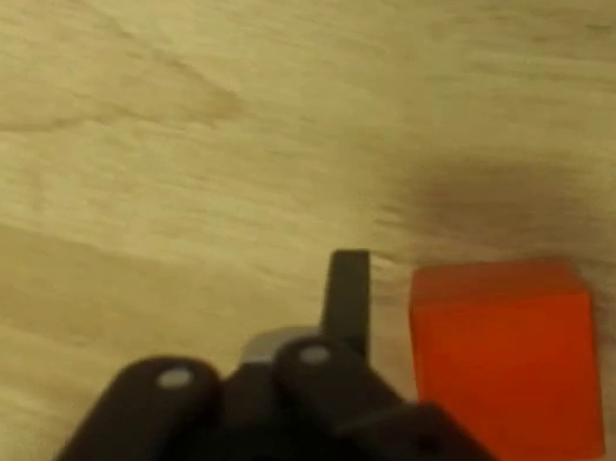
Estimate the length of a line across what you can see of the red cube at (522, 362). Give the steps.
Physical size ≈ 3.3 cm
Endpoints: (413, 371), (597, 356)
Size in pixels = √((597 - 413)² + (371 - 356)²) = 185 px
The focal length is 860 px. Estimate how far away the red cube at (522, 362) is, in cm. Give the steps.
Distance from the camera = focal length × physical size / size in pixels = 860 × 3.3 / 185 = 15.3 cm
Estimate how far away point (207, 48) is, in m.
0.178
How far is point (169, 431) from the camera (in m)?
0.103
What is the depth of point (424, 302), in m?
0.156
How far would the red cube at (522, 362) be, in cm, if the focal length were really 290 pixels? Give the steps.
Distance from the camera = focal length × physical size / size in pixels = 290 × 3.3 / 185 = 5.2 cm
